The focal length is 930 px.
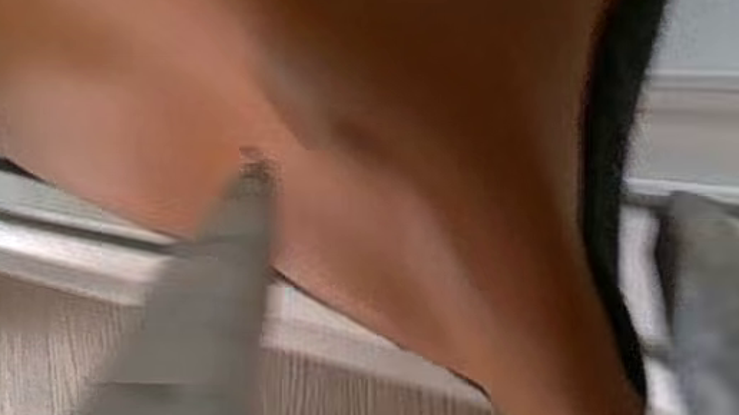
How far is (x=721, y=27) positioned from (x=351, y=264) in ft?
0.449

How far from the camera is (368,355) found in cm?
32.3

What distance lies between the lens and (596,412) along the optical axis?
108mm

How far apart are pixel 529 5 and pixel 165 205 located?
0.093m

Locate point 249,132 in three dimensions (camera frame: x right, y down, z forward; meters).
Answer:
(-0.018, -0.011, 0.144)

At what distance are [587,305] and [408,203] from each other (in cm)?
2.5

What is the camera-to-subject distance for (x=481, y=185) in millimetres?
112

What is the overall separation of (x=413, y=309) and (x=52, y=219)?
1.112 ft

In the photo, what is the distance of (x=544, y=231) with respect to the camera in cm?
11.0

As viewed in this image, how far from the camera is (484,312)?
0.113m

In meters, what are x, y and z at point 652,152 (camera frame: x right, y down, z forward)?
(0.075, -0.014, 0.246)

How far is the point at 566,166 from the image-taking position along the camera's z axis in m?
0.113

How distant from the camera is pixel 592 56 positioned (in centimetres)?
12.3

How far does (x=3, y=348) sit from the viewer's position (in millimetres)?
610

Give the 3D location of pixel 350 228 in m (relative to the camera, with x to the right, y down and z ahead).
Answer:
(-0.003, 0.003, 0.128)

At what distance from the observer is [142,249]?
1.285ft
